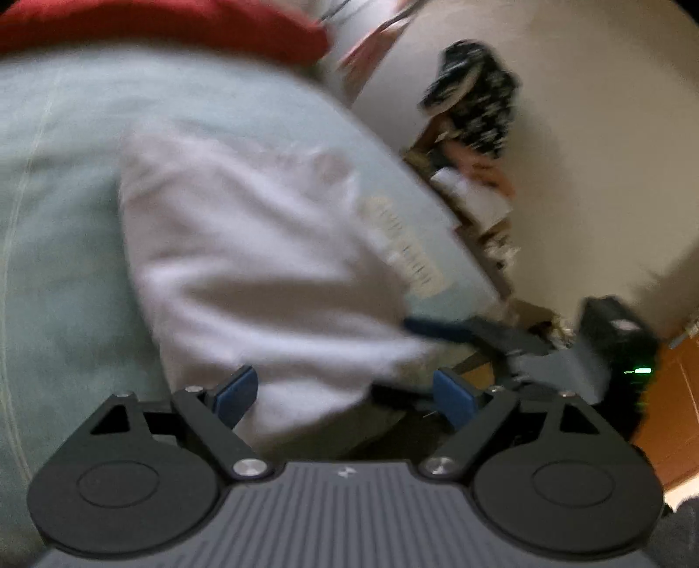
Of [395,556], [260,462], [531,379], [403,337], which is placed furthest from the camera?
[403,337]

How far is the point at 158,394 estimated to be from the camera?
151 mm

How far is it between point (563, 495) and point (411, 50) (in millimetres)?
1907

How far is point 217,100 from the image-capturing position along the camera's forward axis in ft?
1.290

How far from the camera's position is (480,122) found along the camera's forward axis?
1022 mm

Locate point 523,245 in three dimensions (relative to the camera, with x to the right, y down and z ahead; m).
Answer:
(0.775, -0.211, 1.271)

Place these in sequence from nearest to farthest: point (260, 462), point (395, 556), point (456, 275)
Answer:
1. point (395, 556)
2. point (260, 462)
3. point (456, 275)

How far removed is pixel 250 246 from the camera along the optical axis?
8.89 inches

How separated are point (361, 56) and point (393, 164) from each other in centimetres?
155.0

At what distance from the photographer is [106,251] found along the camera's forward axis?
0.570 ft

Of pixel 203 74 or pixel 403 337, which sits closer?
pixel 403 337

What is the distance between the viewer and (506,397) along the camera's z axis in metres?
0.091

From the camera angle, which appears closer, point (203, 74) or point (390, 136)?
point (203, 74)

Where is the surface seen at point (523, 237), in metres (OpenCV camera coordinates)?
(0.772, -0.248, 1.258)

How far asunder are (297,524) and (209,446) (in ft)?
0.109

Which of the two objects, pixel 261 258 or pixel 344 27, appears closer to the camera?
pixel 261 258

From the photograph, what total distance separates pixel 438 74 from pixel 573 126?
61.3 centimetres

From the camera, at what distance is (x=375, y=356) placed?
0.792 ft

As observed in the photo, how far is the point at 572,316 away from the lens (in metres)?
1.169

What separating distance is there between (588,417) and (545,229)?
1390mm

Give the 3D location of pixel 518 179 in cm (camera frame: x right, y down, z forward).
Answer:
(74.1, -49.5, 120.3)

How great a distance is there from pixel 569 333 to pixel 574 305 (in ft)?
0.399

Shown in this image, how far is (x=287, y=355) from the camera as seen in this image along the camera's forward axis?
0.200m
